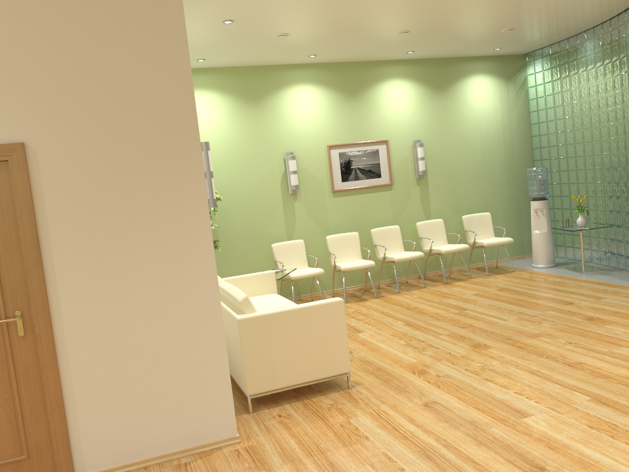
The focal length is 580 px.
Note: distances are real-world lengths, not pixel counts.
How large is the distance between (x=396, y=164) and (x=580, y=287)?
3.11 meters

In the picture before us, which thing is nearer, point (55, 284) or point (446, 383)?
point (55, 284)

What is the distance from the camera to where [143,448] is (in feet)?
12.3

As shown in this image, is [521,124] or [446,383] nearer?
[446,383]

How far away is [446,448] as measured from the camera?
3.57 m

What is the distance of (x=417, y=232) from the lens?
9.03m

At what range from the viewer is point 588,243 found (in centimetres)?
873

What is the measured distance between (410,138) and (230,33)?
12.0 ft

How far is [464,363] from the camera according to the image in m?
5.03

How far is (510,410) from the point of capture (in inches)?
157

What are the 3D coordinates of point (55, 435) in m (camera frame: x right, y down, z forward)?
(-1.58, 1.22, 3.55)

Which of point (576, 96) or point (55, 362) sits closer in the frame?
point (55, 362)

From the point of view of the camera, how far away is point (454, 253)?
889 cm

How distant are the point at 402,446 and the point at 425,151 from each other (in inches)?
239

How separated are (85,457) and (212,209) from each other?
394 centimetres

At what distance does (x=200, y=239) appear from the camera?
3.80 meters

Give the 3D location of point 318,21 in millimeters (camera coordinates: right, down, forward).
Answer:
(41, -2262, 6111)

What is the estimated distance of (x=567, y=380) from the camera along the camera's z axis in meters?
4.41

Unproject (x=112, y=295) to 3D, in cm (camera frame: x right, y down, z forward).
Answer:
(-127, 37, 363)

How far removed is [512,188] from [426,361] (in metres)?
5.33

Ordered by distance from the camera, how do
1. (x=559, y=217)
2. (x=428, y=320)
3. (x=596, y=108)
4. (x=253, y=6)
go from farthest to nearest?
(x=559, y=217)
(x=596, y=108)
(x=428, y=320)
(x=253, y=6)

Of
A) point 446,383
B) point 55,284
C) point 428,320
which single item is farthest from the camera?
point 428,320

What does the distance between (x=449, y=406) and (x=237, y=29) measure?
13.9ft
